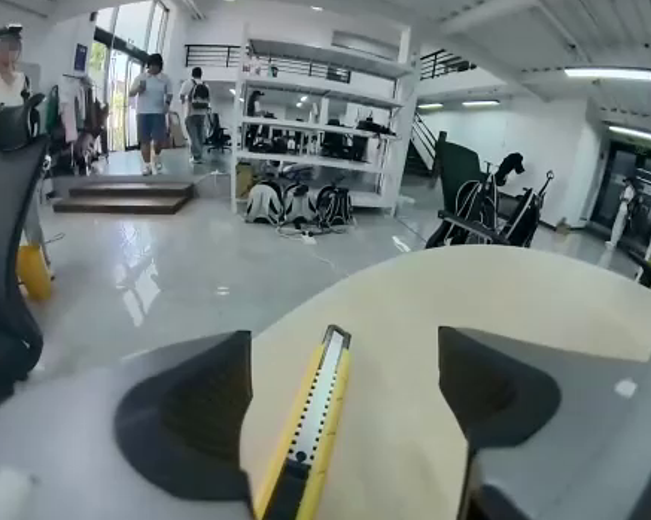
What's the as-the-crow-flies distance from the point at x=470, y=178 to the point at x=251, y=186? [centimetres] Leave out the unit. 195
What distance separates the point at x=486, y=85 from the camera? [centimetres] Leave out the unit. 303
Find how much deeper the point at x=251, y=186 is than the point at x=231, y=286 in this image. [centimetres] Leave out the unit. 82
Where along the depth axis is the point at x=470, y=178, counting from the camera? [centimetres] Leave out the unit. 99
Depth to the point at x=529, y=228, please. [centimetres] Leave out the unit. 75
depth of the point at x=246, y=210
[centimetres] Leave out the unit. 207
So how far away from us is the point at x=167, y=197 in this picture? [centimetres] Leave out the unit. 225
